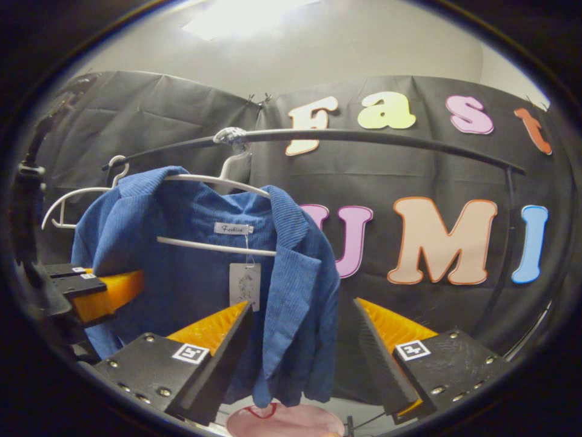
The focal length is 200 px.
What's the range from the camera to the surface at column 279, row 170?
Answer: About 0.867m.
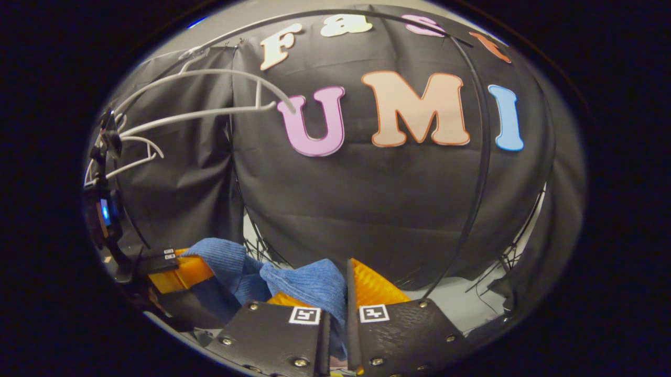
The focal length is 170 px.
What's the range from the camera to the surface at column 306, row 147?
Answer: About 0.637m.
